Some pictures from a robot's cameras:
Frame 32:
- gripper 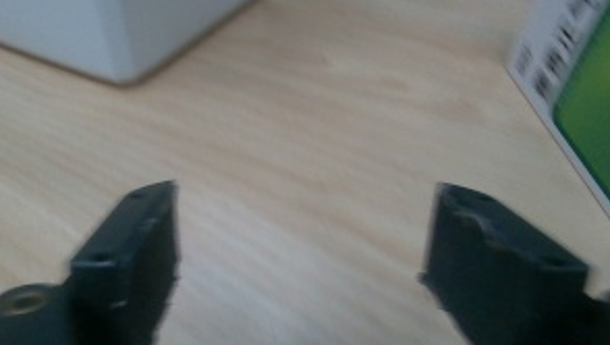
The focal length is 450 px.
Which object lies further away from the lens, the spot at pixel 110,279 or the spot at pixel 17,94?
My answer is the spot at pixel 17,94.
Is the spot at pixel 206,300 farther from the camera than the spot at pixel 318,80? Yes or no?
no
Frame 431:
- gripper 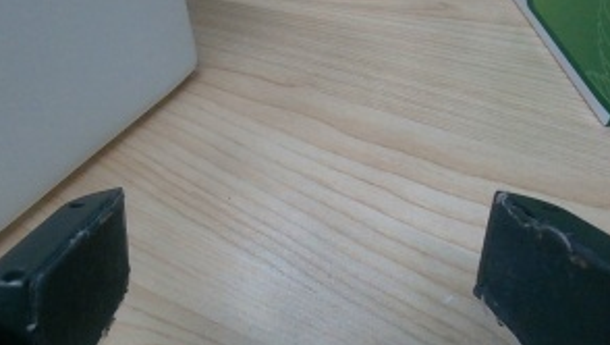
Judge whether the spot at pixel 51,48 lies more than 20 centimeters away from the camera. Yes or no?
no
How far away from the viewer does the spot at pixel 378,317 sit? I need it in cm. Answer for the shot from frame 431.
The spot at pixel 378,317 sits about 13 centimeters away.
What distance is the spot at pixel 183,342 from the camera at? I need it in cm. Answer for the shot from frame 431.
Around 13 centimeters.
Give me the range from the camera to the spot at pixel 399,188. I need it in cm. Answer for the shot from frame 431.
The camera is 16 centimeters from the spot at pixel 399,188.
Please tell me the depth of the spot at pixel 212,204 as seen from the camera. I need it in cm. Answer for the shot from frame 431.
Close to 16 centimeters.
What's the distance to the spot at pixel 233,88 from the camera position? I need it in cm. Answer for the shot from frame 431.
Around 21 centimeters.
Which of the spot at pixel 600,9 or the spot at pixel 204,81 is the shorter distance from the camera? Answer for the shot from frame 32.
The spot at pixel 600,9, it seems.
